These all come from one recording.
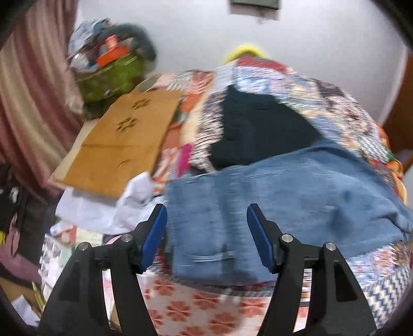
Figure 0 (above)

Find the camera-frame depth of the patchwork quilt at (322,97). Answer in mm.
494 mm
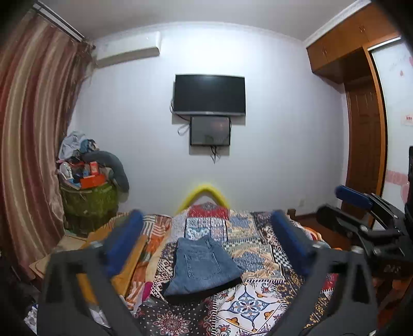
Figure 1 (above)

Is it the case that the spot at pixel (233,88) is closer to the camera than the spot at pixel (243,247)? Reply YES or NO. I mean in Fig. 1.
NO
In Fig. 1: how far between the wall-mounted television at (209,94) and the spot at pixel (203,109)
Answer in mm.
177 mm
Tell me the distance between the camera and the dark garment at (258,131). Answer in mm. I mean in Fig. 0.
353 mm
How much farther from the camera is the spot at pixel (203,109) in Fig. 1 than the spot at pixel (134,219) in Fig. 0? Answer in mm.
1195 mm
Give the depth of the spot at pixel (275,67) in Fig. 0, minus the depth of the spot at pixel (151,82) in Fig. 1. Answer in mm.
-916 mm
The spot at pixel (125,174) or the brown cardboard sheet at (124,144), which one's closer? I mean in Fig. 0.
the spot at pixel (125,174)
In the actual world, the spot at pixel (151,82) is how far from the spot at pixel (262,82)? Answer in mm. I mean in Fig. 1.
1247 mm
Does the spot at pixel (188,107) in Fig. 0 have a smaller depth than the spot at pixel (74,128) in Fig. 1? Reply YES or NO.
YES
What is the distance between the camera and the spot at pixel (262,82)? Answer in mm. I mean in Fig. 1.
1549 mm
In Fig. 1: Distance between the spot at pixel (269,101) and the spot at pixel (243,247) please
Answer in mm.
1554 mm
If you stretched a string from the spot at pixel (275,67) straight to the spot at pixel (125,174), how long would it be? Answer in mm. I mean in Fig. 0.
731 mm
